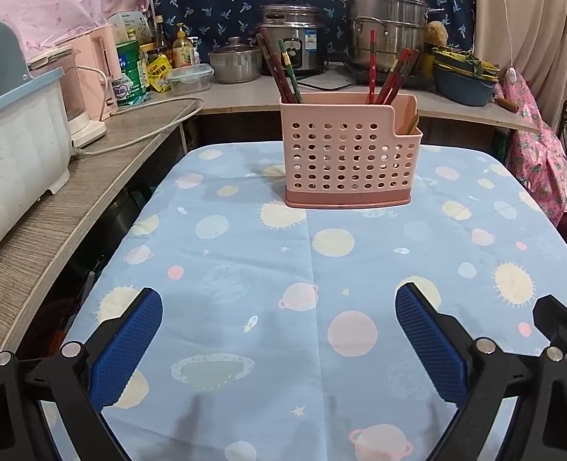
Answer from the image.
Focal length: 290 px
Question: Can you tell how far the tablecloth at x=369, y=367 is from the camera? Use millimeters. Answer in a sentence.
Answer: From the lens, the tablecloth at x=369, y=367 is about 225 mm away.

Question: What's the depth of the pink holder at x=351, y=150 in this frame? Use millimeters. Answer in a sentence.
Answer: The camera sees the pink holder at x=351, y=150 at a depth of 338 mm.

Question: What depth would a depth sensor at the camera report for pixel x=286, y=3? Use millimeters. Answer in a sentence.
Answer: Along the camera's viewing axis, pixel x=286, y=3 is 902 mm out.

